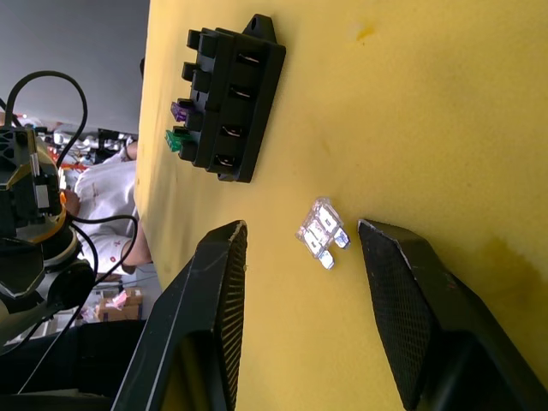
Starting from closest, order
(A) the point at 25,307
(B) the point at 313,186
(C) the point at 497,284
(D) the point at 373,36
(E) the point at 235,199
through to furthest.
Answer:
1. (C) the point at 497,284
2. (D) the point at 373,36
3. (B) the point at 313,186
4. (E) the point at 235,199
5. (A) the point at 25,307

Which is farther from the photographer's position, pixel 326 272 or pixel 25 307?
pixel 25 307

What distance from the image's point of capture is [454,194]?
78mm

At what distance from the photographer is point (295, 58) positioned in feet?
0.470

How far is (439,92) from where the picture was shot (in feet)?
0.269

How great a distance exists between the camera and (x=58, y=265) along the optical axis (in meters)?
0.386

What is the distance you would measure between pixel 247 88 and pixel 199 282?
108mm

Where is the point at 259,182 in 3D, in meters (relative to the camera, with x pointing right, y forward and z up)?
(-0.008, 0.166, 0.010)

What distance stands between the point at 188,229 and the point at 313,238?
16.6cm

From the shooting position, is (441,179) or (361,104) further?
(361,104)

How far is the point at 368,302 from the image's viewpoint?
0.099m

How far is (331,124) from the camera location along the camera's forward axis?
0.386ft

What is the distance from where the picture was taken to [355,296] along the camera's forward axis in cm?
10.3

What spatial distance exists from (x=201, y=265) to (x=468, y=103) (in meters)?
0.068

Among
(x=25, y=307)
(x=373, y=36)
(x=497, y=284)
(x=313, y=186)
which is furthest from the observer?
(x=25, y=307)

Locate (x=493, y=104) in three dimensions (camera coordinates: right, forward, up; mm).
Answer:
(45, 71, 21)

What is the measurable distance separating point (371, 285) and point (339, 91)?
0.064 metres

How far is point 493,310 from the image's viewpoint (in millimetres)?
71

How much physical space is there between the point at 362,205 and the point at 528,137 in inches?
1.81

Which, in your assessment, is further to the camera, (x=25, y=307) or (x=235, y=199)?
(x=25, y=307)

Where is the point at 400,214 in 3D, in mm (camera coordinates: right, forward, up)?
(33, 91, -3)

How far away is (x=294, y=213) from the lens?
135mm
